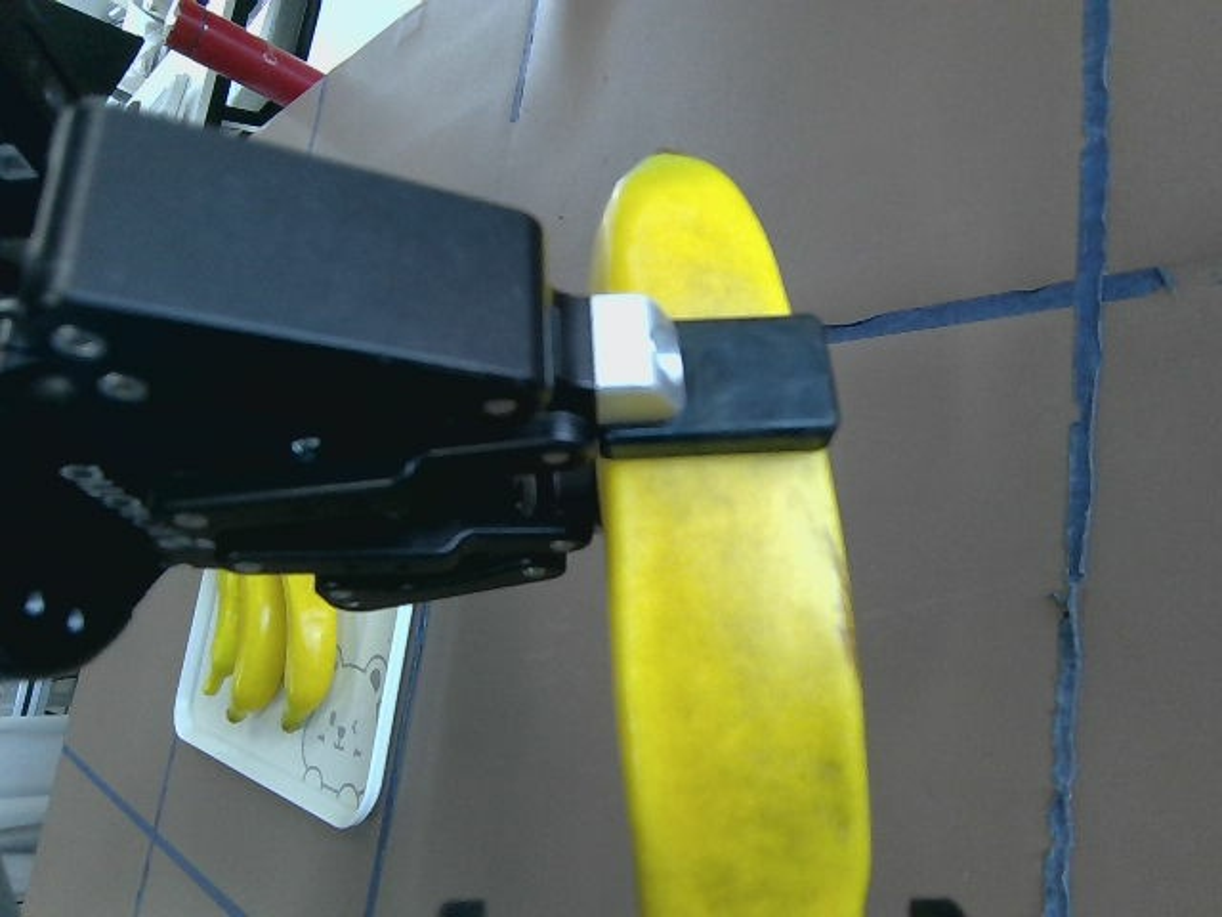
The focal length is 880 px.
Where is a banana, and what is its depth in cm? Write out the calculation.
Position in the image: (312, 619)
Edge pixels: (288, 653), (335, 653)
Span in the image = 335 - 288 = 47 px
True span ≈ 3.4 cm
Depth = focal length · true span / span in the image = 880 · 3.4 / 47 = 63.7 cm
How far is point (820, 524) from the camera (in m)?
0.135
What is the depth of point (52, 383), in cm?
10.3
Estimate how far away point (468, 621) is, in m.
0.538
